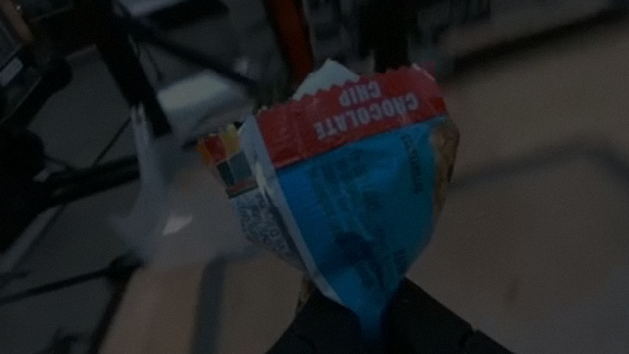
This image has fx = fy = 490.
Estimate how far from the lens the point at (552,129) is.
About 54.7 centimeters
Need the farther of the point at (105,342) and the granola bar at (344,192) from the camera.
The point at (105,342)
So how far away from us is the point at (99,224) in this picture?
About 258.6 centimeters
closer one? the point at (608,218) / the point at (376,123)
The point at (376,123)
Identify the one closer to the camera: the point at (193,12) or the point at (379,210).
The point at (379,210)
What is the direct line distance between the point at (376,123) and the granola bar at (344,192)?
About 1.4 centimeters
